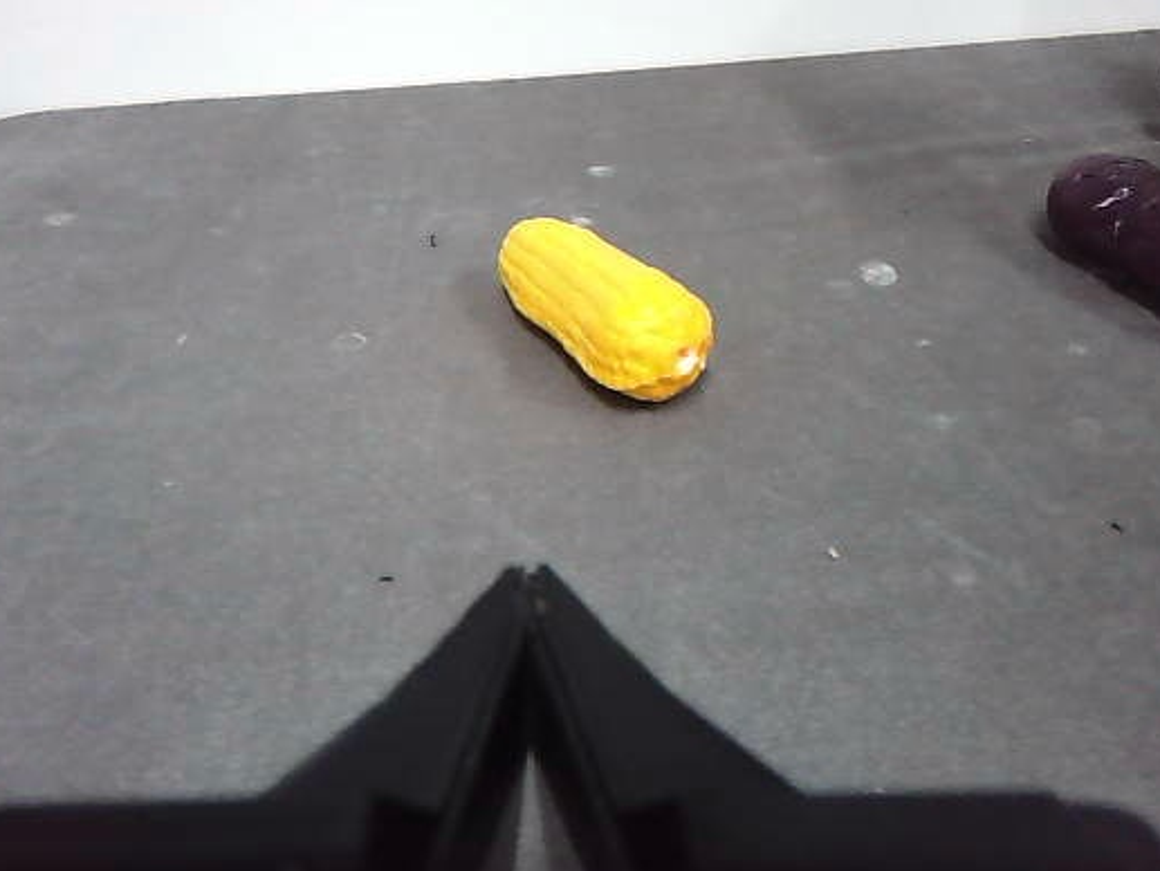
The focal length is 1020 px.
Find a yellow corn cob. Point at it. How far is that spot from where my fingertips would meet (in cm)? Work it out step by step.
Where the fingertips would meet: at (534, 639), depth ≈ 12.3 cm
Yellow corn cob: at (622, 315), depth ≈ 36.1 cm
Forward = object depth - fingertip depth = 36.1 - 12.3 = 23.8 cm
Right of the fingertips ≈ 3.3 cm
Down from the fingertips ≈ -5.8 cm
Distance = √(forward² + right² + down²) = √(23.8² + 3.3² + (-5.8)²) = 24.7 cm
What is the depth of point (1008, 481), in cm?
32.8
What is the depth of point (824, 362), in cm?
39.5
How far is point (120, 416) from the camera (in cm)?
39.1
